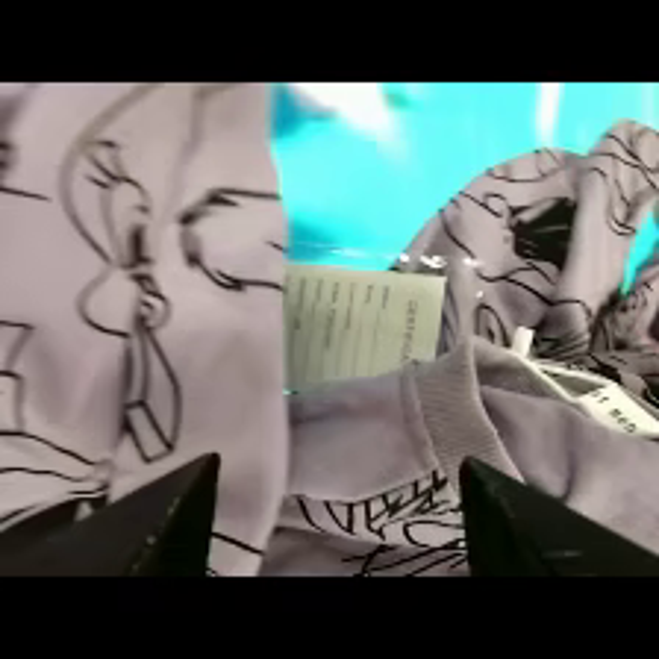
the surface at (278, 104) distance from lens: 34.5 cm
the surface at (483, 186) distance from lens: 40.3 cm
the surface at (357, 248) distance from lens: 37.7 cm
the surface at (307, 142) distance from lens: 35.7 cm
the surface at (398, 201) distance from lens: 38.9 cm
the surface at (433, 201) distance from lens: 40.0 cm
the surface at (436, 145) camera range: 39.9 cm
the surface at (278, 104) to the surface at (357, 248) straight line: 8.4 cm
